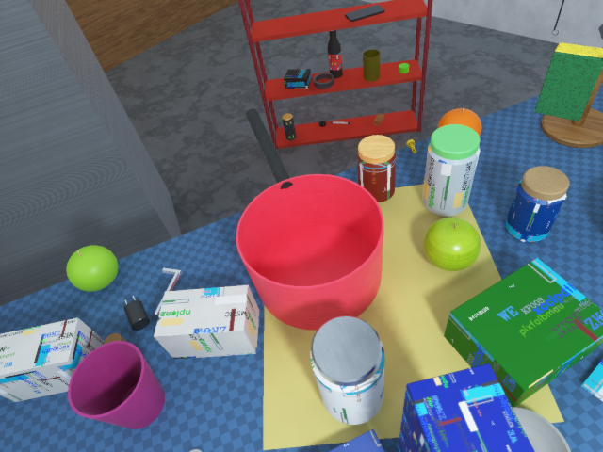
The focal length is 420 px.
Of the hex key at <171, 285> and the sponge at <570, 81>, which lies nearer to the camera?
sponge
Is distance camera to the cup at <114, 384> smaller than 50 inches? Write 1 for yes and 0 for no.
1
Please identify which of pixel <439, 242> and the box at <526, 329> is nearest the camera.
box at <526, 329>
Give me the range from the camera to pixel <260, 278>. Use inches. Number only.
20.3
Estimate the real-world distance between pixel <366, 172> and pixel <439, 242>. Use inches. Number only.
6.7
